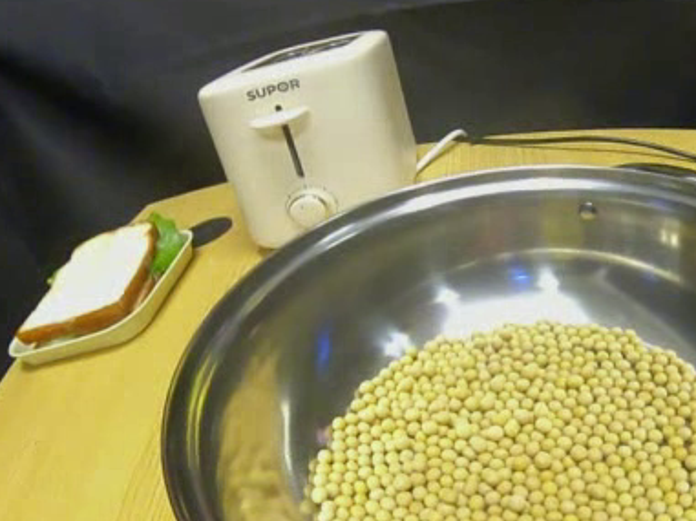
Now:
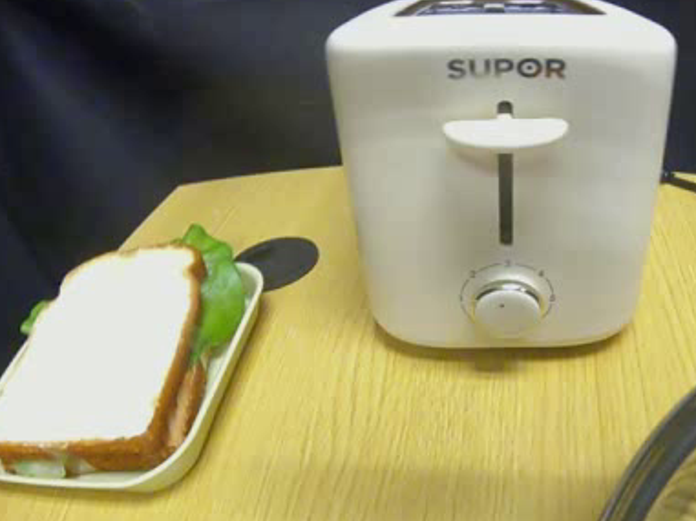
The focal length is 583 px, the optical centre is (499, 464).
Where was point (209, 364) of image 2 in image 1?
[157, 276]
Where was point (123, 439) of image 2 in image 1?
[106, 307]
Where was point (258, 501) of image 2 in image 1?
[178, 333]
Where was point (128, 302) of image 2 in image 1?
[113, 252]
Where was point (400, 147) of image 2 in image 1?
[240, 140]
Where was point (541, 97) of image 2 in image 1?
[295, 98]
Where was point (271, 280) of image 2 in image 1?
[199, 237]
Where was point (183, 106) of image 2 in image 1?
[144, 149]
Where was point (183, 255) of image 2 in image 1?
[144, 226]
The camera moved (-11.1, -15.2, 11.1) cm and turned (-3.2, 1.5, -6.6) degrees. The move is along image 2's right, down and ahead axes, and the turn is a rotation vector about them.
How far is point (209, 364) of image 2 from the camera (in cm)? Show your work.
Same point in image 1: (157, 276)
Lens distortion: too large to triangulate
Estimated depth ≈ 22.8 cm
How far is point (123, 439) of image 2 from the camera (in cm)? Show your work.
Same point in image 1: (106, 307)
Lens distortion: too large to triangulate
Estimated depth ≈ 18.2 cm
